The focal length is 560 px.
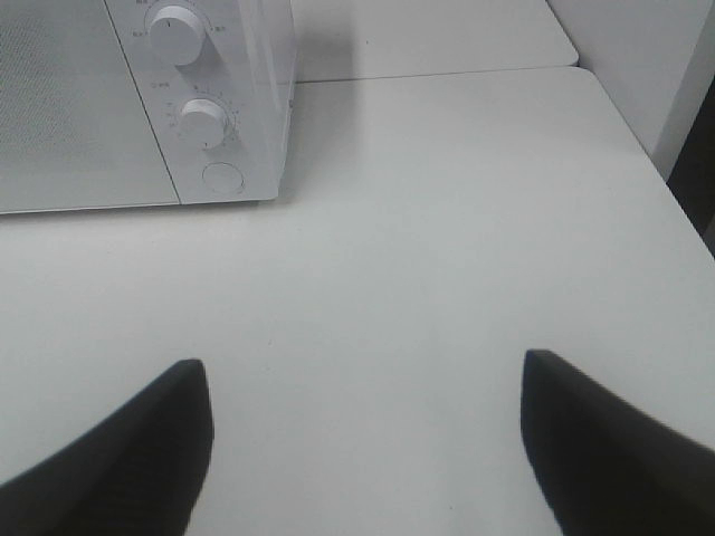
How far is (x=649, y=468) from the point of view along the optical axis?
0.263 feet

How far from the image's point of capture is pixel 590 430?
9.3 centimetres

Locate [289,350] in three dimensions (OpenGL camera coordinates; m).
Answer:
(-0.052, -0.077, -0.421)

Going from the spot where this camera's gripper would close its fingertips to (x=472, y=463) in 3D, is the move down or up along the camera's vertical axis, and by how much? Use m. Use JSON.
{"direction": "down", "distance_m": 0.106}

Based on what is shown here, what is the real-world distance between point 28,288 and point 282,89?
30.0cm

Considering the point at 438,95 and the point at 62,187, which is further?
the point at 438,95

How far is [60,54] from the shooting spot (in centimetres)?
42.2

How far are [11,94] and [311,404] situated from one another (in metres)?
0.336

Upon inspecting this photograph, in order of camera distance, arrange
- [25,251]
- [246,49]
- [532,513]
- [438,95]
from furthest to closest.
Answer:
[438,95] > [25,251] > [246,49] > [532,513]

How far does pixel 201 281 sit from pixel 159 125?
13.5cm

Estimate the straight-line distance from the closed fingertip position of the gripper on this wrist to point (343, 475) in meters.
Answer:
0.260

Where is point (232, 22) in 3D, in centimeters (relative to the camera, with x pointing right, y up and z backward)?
(-9.1, 16.3, -40.8)

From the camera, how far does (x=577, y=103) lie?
0.660 meters

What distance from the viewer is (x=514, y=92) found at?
2.232 ft

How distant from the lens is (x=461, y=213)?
528 mm

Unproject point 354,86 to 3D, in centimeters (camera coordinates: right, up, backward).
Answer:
(-0.5, 20.0, -69.3)

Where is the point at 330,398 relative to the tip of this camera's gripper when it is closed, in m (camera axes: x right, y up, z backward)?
(-0.020, -0.074, -0.272)

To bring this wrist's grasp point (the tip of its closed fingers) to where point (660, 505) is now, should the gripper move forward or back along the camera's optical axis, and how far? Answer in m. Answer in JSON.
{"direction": "back", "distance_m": 0.046}

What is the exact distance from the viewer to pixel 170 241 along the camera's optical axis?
505 millimetres

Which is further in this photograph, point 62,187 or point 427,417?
point 62,187

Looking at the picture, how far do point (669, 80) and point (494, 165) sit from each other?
0.568 feet

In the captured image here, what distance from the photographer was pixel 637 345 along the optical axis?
422 millimetres

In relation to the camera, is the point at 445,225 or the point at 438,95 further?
the point at 438,95

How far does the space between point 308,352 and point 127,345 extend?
0.451ft

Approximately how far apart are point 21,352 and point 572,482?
43.7cm

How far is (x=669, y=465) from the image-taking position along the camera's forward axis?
8.1 cm

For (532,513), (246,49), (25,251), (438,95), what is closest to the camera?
(532,513)
